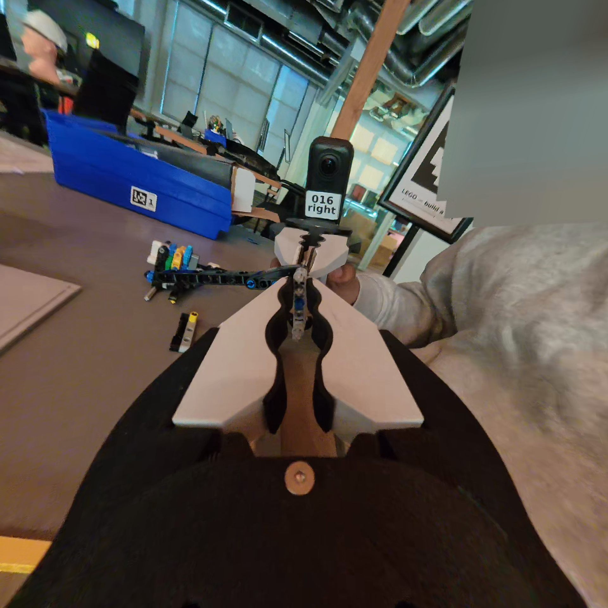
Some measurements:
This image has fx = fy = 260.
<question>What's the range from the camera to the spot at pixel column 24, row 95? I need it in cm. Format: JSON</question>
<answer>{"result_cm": 179.6}</answer>
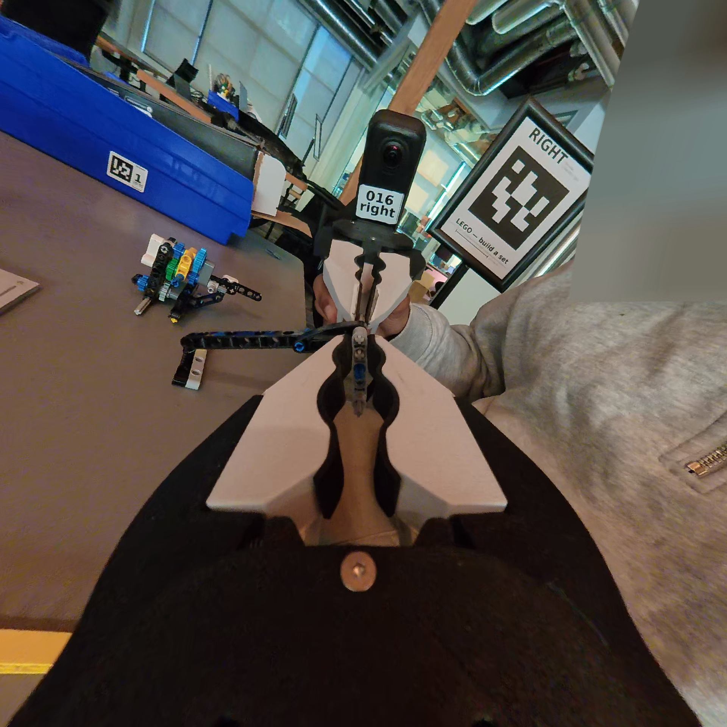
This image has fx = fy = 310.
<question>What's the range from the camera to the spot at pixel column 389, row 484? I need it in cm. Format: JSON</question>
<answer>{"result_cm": 7.2}</answer>
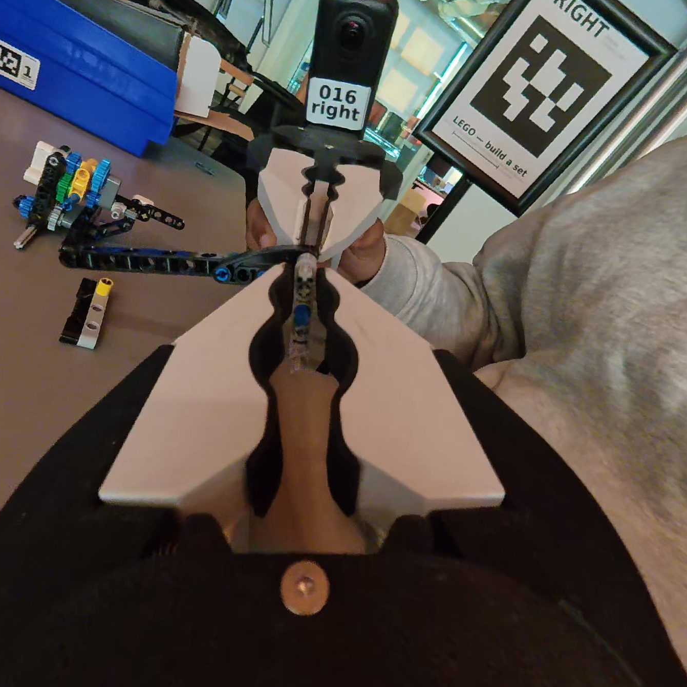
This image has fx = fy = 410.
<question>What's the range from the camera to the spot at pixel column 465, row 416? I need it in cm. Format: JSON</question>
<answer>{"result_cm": 8.2}</answer>
